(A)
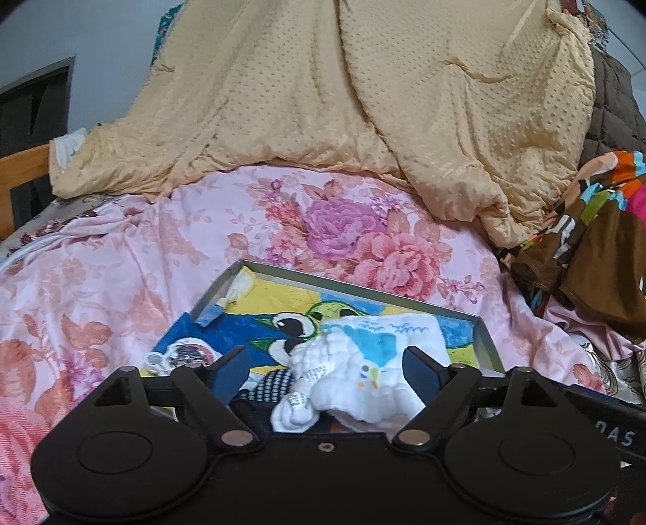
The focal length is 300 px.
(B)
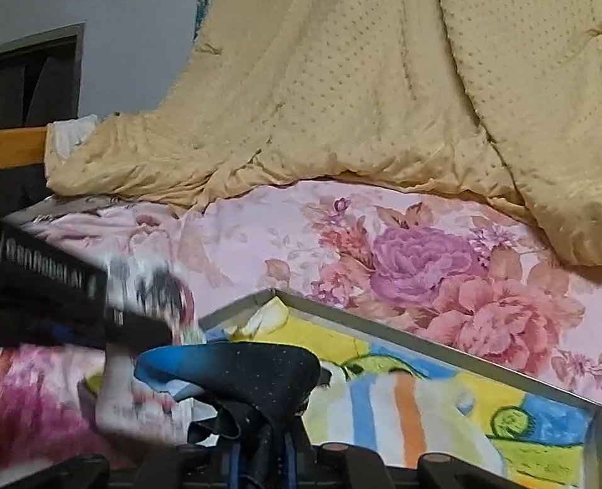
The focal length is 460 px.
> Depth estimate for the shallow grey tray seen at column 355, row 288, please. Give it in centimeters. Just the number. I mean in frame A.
40.3
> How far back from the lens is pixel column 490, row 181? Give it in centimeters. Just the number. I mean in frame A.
47.4
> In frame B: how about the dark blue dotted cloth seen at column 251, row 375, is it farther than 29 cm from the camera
Nope.
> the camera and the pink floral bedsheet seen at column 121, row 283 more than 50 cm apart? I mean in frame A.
Nope.
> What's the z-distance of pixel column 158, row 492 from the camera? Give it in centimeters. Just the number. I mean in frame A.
3.8
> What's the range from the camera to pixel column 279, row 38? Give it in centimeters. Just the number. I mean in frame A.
53.5
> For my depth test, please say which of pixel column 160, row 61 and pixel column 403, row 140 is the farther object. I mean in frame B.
pixel column 160, row 61
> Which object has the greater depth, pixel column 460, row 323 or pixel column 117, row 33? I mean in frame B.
pixel column 117, row 33
